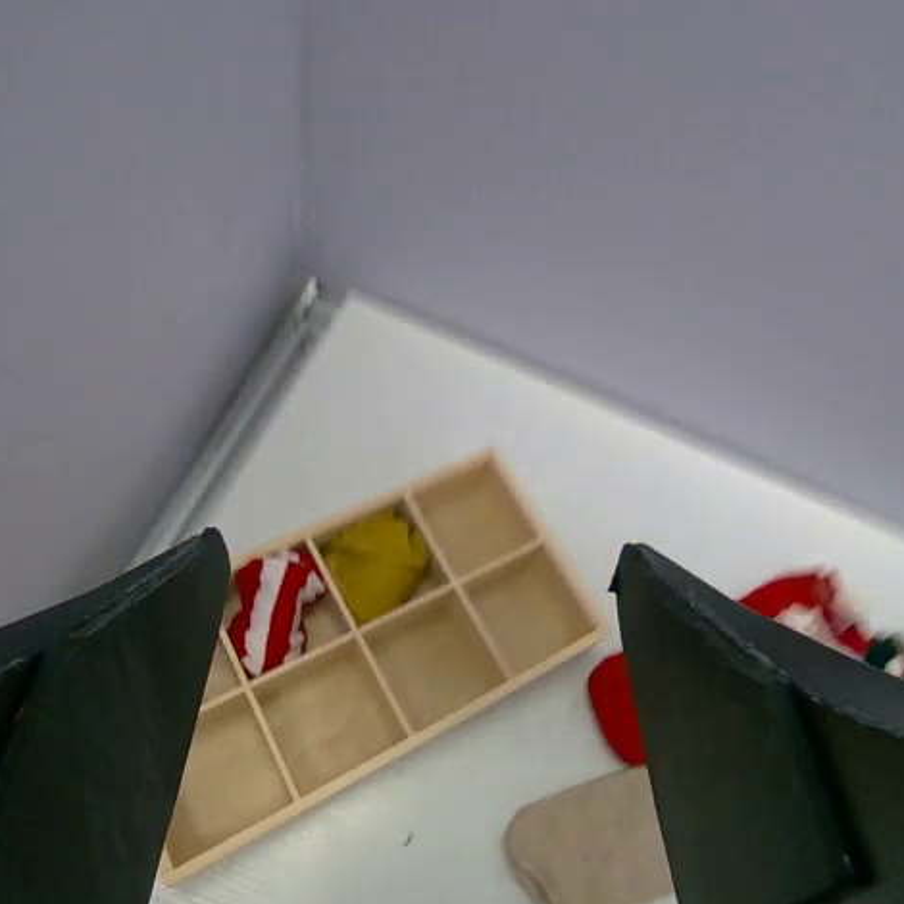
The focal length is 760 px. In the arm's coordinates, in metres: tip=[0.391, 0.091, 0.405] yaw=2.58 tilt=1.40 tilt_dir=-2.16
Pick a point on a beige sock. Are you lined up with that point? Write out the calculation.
Beige sock: at (583, 847)
Spot straight below the gripper: (327, 779)
Error right in the image: about 0.171 m
Error up in the image: about -0.032 m
Image right, in the arm's axes = (cos(yaw), sin(yaw)) = (cos(2.58), sin(2.58)) = (-0.846, 0.533)
Image up, in the arm's axes = (-sin(yaw), cos(yaw)) = (-0.533, -0.846)
Move = error right * image right + error up * image up = 0.171 * (-0.846, 0.533) + (-0.032) * (-0.533, -0.846) = (-0.128, 0.118) m
Target = tip + move = (0.391, 0.091) + (-0.128, 0.118) = (0.263, 0.209) m
Length of the move = sqrt((-0.128)^2 + 0.118^2) = 0.174 m
Lined up (within 0.02 m)? 0.174 >= 0.02, so no
